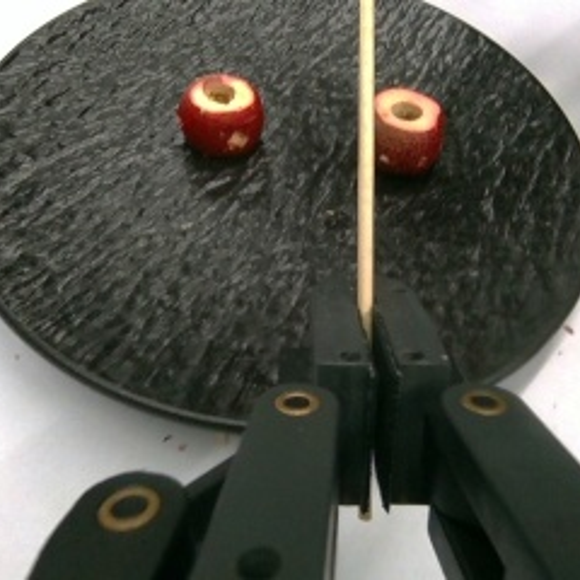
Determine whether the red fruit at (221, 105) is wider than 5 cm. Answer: nope
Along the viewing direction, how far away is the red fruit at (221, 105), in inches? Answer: Somewhere near 6.8 in.
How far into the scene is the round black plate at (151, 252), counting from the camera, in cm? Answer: I'd estimate 15.5 cm.
